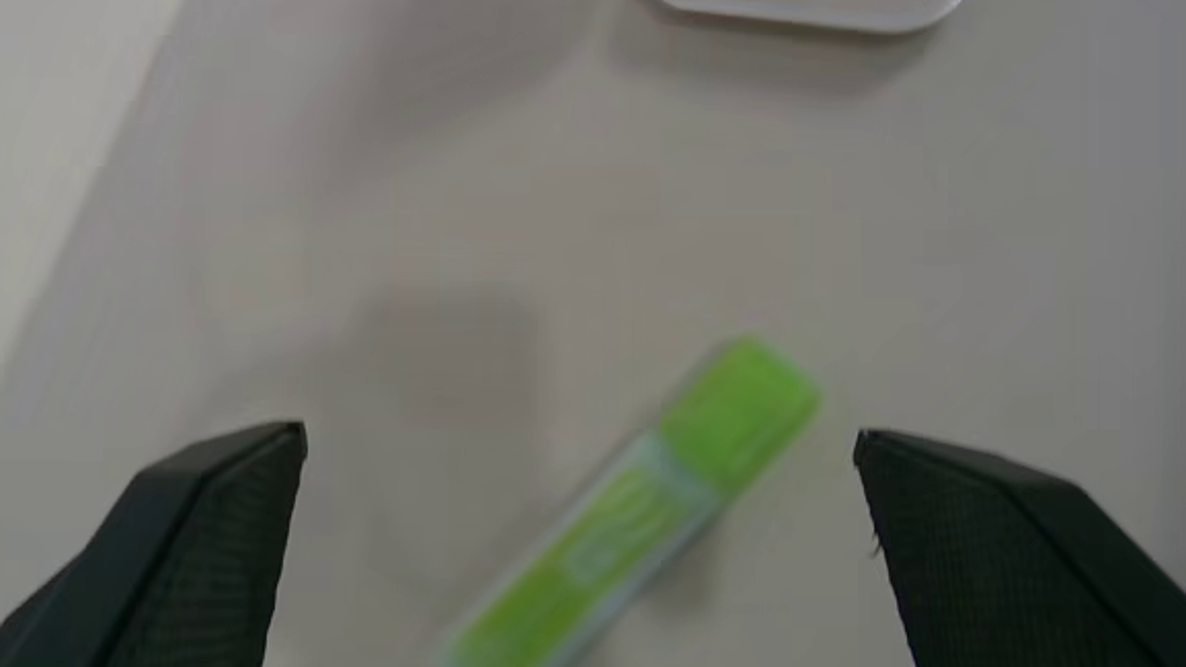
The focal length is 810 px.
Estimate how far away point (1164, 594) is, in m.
0.063
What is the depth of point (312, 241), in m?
0.251
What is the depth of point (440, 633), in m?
0.199
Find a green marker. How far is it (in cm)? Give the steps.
Location: (622, 530)
Edges: (577, 495), (656, 573)
Apparent size = sqrt((656 - 577)**2 + (573 - 495)**2) = 111 px
Actual size ~ 2.6 cm
Distance = focal length * actual size / apparent size = 810 * 2.6 / 111 = 19.0 cm
